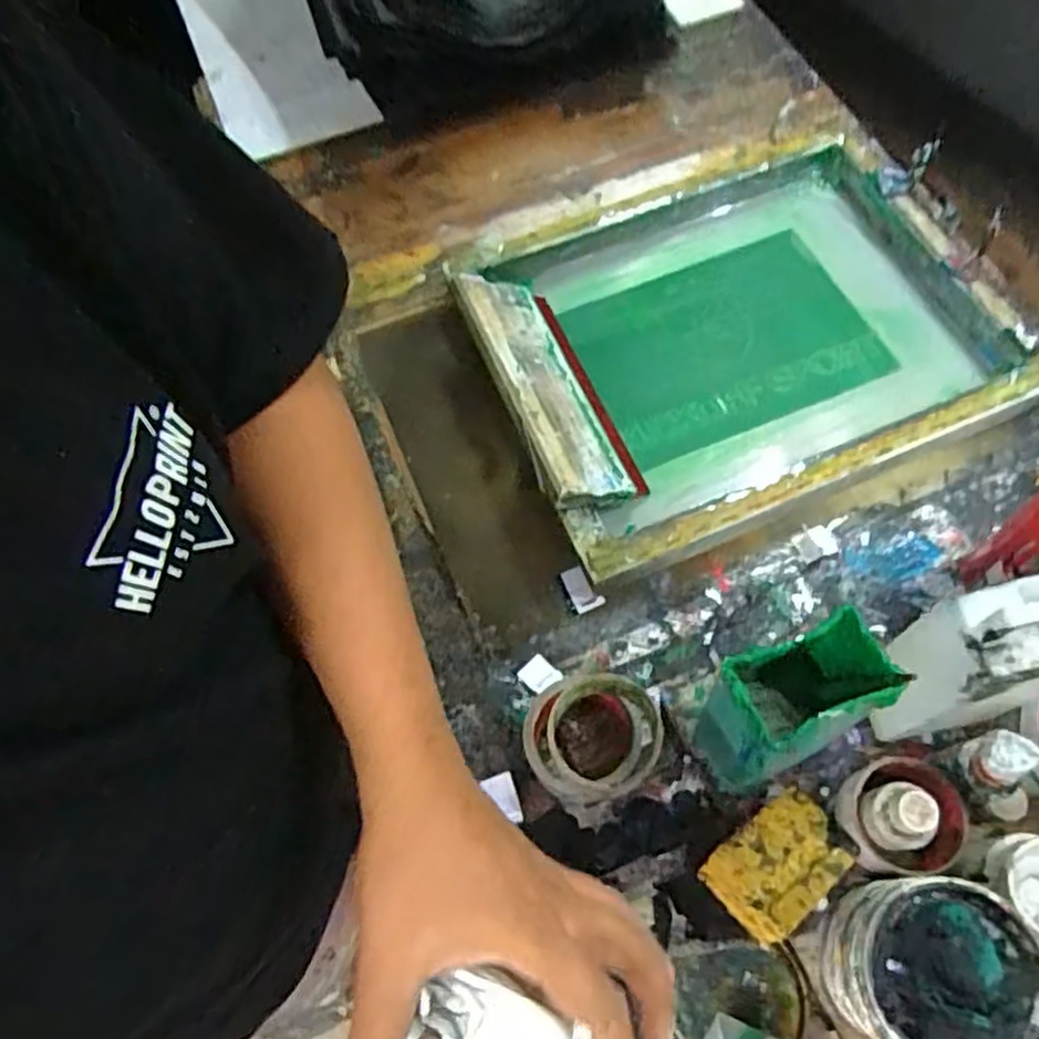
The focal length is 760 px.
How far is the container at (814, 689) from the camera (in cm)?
54.0
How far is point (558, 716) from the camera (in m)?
0.56
